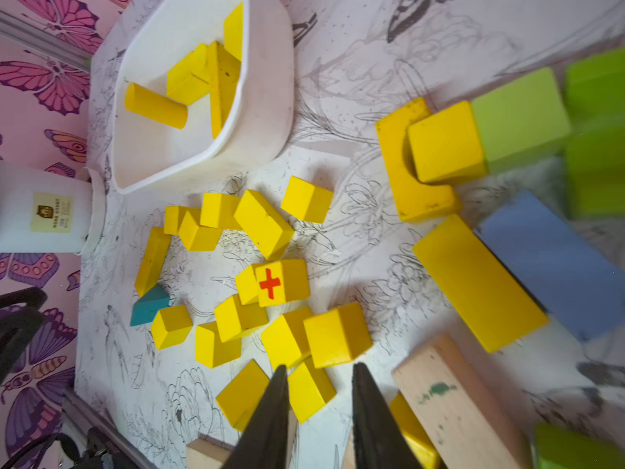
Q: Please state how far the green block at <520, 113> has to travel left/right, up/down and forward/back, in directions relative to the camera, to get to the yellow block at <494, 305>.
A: left by 0.3 cm, down by 8.1 cm, forward by 1.3 cm
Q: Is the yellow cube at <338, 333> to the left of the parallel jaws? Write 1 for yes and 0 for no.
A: 0
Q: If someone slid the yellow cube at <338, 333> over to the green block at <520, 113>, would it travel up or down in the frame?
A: up
